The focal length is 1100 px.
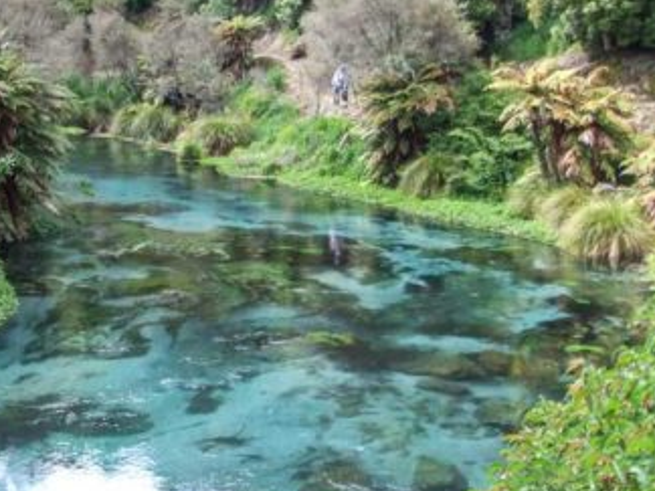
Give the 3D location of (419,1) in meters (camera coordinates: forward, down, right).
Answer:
(27.14, -5.92, 2.17)

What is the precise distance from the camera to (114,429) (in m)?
11.7

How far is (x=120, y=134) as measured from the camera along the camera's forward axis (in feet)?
122

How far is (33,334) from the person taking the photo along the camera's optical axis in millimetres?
14854

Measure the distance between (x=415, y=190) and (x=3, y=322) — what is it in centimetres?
1290

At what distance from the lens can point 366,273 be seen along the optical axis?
19082mm

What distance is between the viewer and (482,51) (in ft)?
104

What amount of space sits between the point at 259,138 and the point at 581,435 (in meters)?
29.6

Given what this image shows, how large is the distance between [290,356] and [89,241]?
785 centimetres

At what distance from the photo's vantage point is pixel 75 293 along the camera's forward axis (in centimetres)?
1696

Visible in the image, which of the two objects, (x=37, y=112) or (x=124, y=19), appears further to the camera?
(x=124, y=19)

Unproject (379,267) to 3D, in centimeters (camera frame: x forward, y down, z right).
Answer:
(1959, 38, 86)

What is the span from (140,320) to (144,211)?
8870 millimetres

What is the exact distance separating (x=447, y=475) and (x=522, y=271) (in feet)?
29.6

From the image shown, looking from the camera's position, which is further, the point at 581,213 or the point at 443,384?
the point at 581,213

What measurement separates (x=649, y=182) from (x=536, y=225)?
245cm

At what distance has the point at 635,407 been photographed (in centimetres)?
393

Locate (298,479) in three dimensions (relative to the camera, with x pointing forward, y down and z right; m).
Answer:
(10.56, 2.22, -0.29)

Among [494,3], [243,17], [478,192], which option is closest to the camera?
[478,192]

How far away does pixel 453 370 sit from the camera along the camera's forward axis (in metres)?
14.0

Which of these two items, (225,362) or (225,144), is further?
(225,144)

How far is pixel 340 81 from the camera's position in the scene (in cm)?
2989

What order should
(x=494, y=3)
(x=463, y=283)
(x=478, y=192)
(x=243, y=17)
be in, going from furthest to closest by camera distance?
(x=243, y=17) > (x=494, y=3) > (x=478, y=192) > (x=463, y=283)
